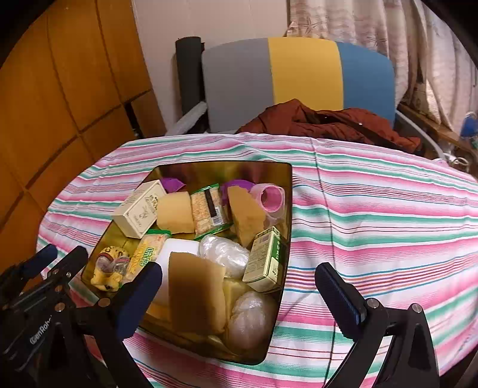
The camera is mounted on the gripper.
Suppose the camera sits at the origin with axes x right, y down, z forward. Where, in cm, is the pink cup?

(3.9, -1.2, 22.0)

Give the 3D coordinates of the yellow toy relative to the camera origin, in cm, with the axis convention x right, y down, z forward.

(-17.8, 8.1, 20.0)

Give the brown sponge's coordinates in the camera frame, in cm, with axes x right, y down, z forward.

(-3.6, 7.5, 14.4)

